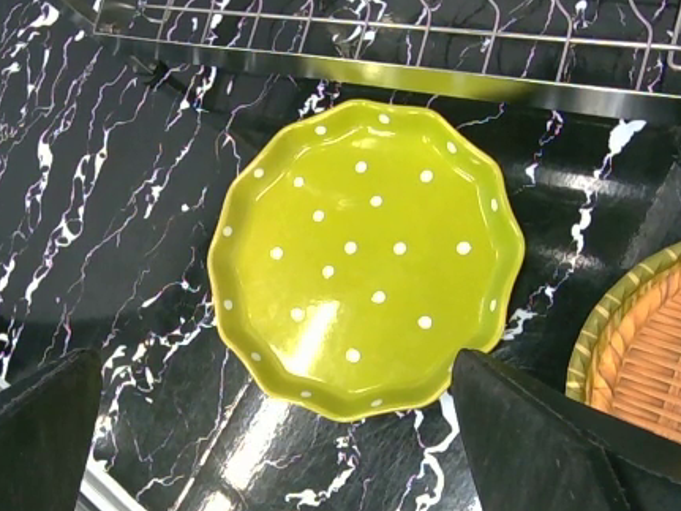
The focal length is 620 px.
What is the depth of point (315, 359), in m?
0.387
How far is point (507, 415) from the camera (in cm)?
11.3
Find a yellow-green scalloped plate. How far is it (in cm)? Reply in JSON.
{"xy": [365, 260], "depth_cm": 38.5}
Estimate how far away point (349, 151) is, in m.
0.401
